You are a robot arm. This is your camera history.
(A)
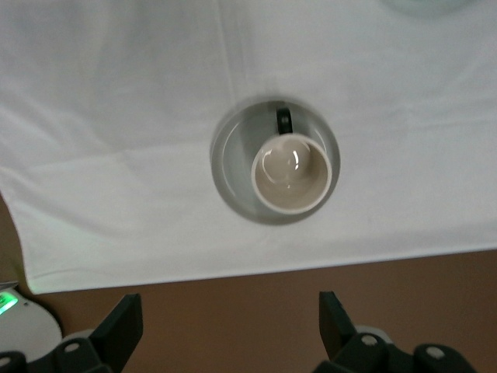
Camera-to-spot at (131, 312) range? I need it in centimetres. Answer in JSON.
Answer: {"answer_cm": 13.5}
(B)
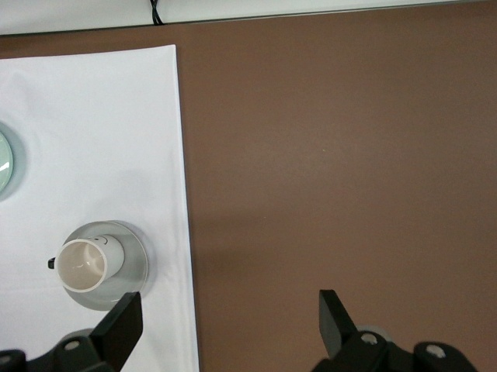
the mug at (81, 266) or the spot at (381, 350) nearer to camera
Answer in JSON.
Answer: {"answer": "spot at (381, 350)"}
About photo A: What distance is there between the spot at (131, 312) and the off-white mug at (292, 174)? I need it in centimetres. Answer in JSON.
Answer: {"answer_cm": 32.8}
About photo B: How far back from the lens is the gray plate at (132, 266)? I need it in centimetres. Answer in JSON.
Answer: {"answer_cm": 60.6}
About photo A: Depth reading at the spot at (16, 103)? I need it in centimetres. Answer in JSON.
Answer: {"answer_cm": 45.1}
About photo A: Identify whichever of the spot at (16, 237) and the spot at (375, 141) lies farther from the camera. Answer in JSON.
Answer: {"answer": "spot at (16, 237)"}
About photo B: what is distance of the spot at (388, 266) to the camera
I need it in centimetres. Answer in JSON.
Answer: {"answer_cm": 60.3}
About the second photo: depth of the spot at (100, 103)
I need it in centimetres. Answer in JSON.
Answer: {"answer_cm": 60.8}
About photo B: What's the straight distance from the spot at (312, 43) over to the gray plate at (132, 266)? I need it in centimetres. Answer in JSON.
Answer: {"answer_cm": 57.7}
